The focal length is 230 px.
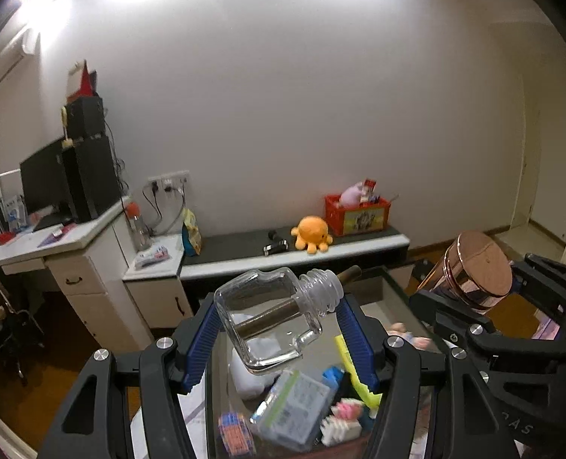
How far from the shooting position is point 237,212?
49.96 inches

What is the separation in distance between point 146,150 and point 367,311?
4.019 ft

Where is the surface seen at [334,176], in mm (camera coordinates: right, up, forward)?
(295, 307, 1288)

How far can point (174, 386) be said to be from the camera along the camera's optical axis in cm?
5.7

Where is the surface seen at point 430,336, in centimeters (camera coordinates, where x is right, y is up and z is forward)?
(19.1, -13.4, 22.9)

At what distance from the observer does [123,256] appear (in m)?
0.931

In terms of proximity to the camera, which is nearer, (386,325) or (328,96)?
(386,325)

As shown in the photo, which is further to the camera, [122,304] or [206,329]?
[122,304]

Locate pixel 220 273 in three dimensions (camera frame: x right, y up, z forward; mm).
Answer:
(-275, -193, 976)

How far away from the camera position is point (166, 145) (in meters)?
1.035

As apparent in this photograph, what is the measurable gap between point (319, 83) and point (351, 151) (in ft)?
1.419

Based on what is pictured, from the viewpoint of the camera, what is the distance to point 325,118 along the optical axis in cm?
113.8

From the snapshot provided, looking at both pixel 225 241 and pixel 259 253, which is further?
pixel 225 241

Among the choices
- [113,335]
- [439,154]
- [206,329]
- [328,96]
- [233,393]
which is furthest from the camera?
[439,154]

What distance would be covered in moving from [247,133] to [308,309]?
3.768 ft

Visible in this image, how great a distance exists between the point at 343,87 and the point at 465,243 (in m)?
1.283

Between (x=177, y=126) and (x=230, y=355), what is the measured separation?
111.2cm

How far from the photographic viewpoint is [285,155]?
1.187 m

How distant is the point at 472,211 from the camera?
1666 mm

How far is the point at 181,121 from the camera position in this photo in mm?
1000

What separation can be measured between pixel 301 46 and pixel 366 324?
1.323m

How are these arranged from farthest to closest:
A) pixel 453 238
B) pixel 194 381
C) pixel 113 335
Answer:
pixel 453 238
pixel 113 335
pixel 194 381

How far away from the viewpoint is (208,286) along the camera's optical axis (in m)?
1.008
